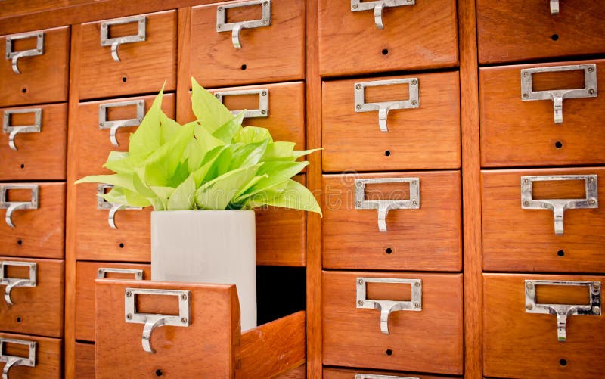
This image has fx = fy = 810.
How far does the metal label holder at (560, 203) lie from the point of view of this shot? Use cm.
Around 82.7 centimeters.

Compute the depth of the metal drawer pull at (559, 92) in camera coordinates. Use cm.
Somewhere near 83.1 centimeters.

Find the distance between the white rectangular planter at (207, 251) and the camera. Use cm.
Somewhere near 80.8 centimeters.

How much distance separates the camera from the green potted plant at (205, 192)? Use cm.
Depth: 81.4 centimeters.

